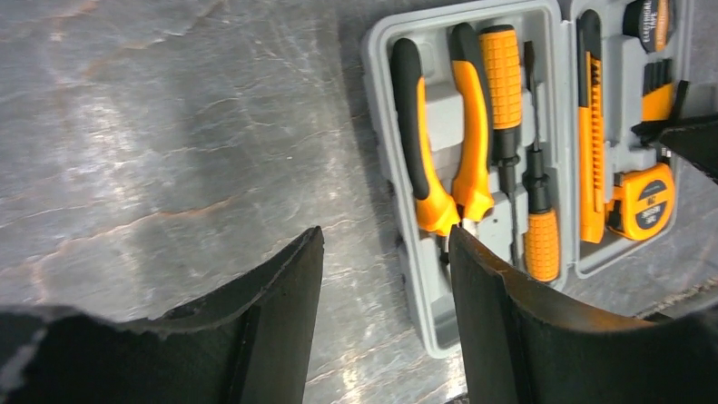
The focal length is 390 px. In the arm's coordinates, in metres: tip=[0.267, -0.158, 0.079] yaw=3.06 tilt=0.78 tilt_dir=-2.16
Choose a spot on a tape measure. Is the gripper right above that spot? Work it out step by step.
Tape measure: pixel (640, 206)
Spot straight below the gripper: (329, 196)
Offset right in the image ≈ 0.237 m
Offset up in the image ≈ -0.028 m
Image right, in the arm's axes = (cos(yaw), sin(yaw)) = (cos(3.06), sin(3.06)) = (-0.997, 0.082)
Image up, in the arm's axes = (-sin(yaw), cos(yaw)) = (-0.082, -0.997)
Move = offset right * image right + offset up * image up = 0.237 * (-0.997, 0.082) + (-0.028) * (-0.082, -0.997) = (-0.234, 0.047) m
New position = tip + move = (0.267, -0.158) + (-0.234, 0.047) = (0.033, -0.111) m
Distance to move = sqrt((-0.234)^2 + 0.047^2) = 0.239 m
Lined up (within 0.02 m)? 0.239 >= 0.02, so no
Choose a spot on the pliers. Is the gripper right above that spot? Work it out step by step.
Pliers: pixel (437, 204)
Spot straight below the gripper: (329, 196)
Offset right in the image ≈ 0.053 m
Offset up in the image ≈ -0.005 m
Image right, in the arm's axes = (cos(yaw), sin(yaw)) = (cos(3.06), sin(3.06)) = (-0.997, 0.082)
Image up, in the arm's axes = (-sin(yaw), cos(yaw)) = (-0.082, -0.997)
Move = offset right * image right + offset up * image up = 0.053 * (-0.997, 0.082) + (-0.005) * (-0.082, -0.997) = (-0.052, 0.009) m
New position = tip + move = (0.267, -0.158) + (-0.052, 0.009) = (0.215, -0.149) m
Distance to move = sqrt((-0.052)^2 + 0.009^2) = 0.053 m
Lined up (within 0.02 m)? 0.053 >= 0.02, so no
